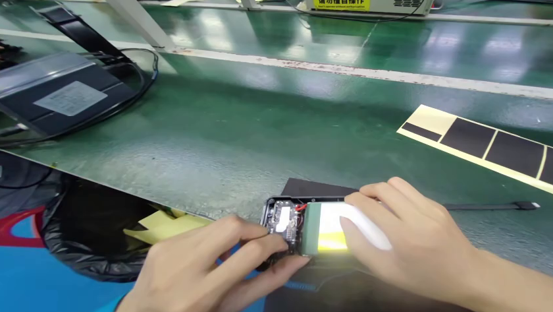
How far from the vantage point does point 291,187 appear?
0.959ft

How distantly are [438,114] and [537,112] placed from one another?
0.571 feet

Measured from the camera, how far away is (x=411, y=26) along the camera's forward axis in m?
0.516

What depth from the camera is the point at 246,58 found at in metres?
0.513

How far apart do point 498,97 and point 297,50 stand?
17.049ft

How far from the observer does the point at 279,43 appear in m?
1.159

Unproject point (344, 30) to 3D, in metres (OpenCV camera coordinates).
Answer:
(0.250, -0.635, 0.655)

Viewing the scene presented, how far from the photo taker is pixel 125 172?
393 millimetres

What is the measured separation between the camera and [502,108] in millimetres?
261

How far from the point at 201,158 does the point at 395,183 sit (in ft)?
0.959

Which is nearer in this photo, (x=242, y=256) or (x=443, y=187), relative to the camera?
(x=242, y=256)

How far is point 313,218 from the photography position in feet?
0.732

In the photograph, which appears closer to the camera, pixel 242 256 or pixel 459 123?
pixel 242 256

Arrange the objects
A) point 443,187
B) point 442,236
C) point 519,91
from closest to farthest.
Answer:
point 442,236 < point 443,187 < point 519,91

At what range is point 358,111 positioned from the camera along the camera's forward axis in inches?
13.16

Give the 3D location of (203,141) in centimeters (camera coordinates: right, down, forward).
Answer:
(-11.8, -3.7, 38.9)

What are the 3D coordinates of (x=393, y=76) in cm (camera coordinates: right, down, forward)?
(24.5, -22.2, 36.3)

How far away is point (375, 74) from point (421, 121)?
18.1 cm

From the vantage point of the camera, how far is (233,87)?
0.464 metres

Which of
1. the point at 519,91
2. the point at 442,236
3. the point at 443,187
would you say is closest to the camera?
the point at 442,236

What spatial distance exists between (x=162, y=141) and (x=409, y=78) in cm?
50.0

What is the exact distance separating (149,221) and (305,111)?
70.5 cm
